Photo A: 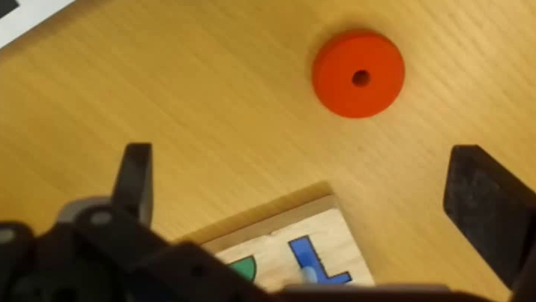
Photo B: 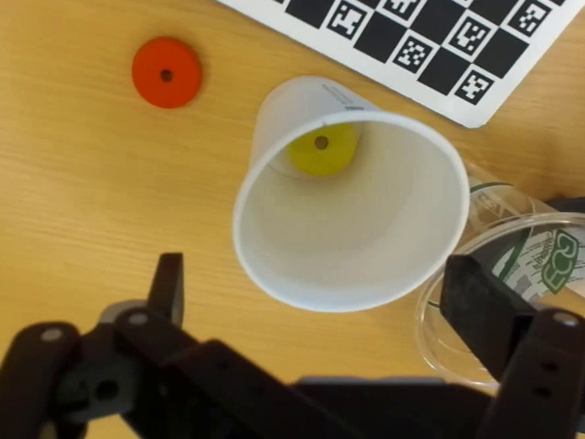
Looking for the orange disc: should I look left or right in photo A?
right

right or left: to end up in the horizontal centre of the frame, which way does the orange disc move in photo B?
right

